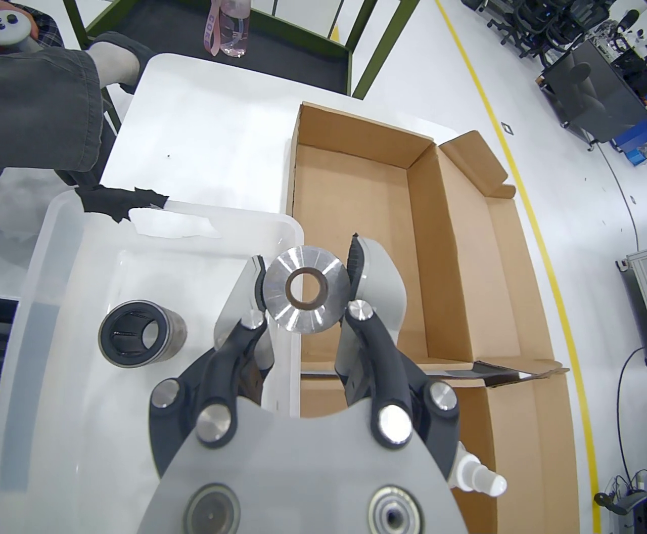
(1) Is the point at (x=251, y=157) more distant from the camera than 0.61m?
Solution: no
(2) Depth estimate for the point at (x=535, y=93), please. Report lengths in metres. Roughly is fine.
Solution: Looks like 2.42m.
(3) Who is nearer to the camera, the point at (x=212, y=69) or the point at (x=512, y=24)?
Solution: The point at (x=212, y=69), by the look of it.
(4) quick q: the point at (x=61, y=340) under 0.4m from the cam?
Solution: yes
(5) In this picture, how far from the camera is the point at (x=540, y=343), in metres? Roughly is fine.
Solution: 0.38m or so.
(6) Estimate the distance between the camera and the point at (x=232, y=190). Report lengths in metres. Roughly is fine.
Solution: The point at (x=232, y=190) sits about 0.32m away.
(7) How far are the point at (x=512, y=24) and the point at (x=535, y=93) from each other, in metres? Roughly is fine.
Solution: About 1.12m, straight-line.
